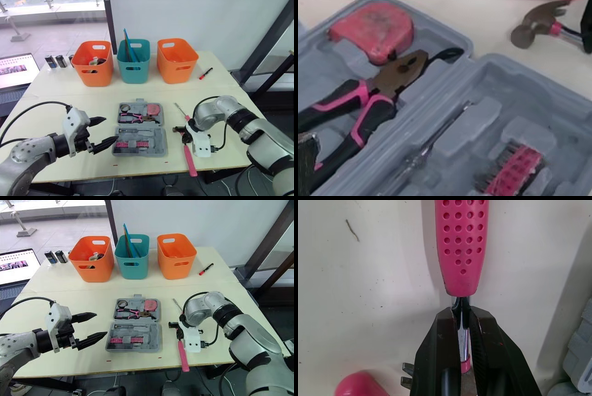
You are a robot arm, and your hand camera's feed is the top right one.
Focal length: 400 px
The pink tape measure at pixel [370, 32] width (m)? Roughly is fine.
0.06 m
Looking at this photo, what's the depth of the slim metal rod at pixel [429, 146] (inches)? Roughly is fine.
11 in
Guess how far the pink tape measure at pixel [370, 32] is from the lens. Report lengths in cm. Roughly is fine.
33 cm
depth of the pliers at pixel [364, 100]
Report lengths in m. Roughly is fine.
0.30 m
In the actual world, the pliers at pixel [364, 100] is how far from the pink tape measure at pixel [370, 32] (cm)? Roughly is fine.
7 cm
